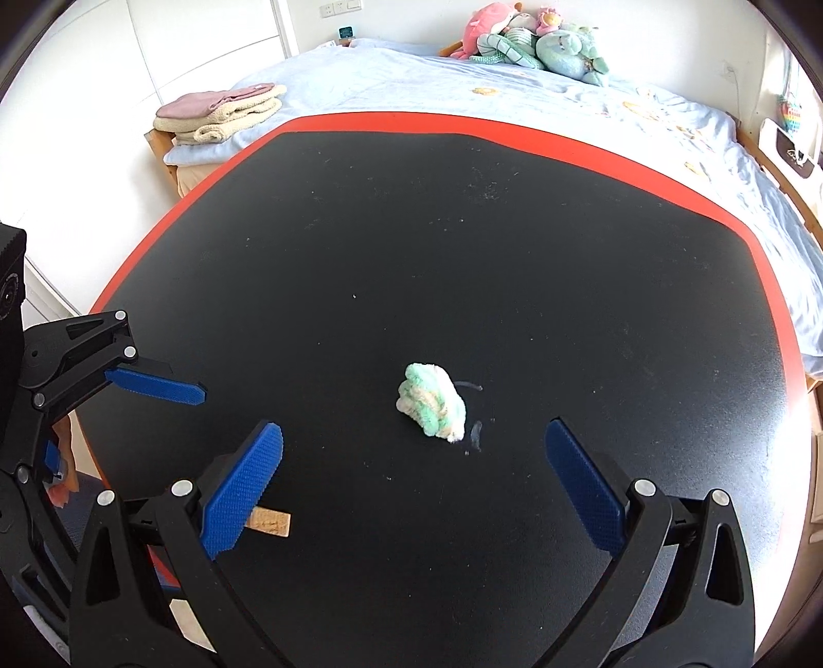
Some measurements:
The estimated width of the green-white crumpled wad is 3 centimeters.
distance from the green-white crumpled wad at (432, 401) to the black table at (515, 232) is roughly 14 centimeters
Between the black table and the green-white crumpled wad, the one closer to the camera is the green-white crumpled wad.
